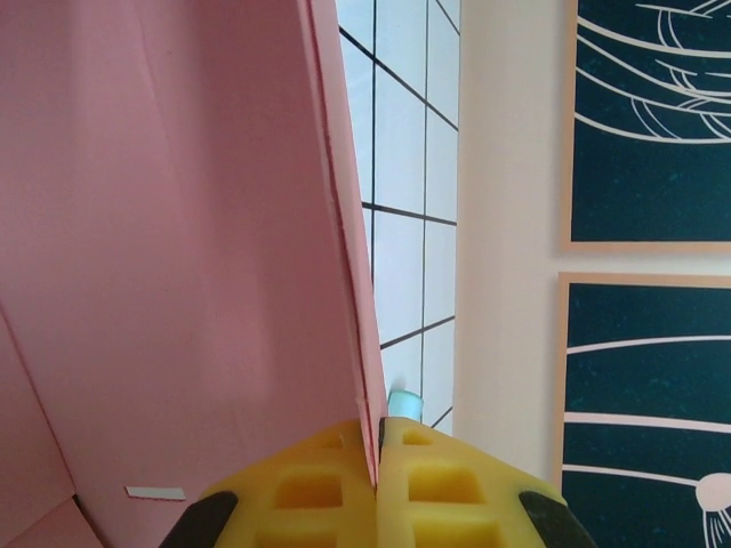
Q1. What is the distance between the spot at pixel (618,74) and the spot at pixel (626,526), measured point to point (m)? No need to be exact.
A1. about 0.46 m

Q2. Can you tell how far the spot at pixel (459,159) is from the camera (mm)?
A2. about 486 mm

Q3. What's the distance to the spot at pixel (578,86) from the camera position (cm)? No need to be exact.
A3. about 46 cm

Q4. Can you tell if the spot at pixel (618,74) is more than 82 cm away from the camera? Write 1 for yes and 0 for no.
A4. 0

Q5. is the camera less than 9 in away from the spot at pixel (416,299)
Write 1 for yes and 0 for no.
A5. 0

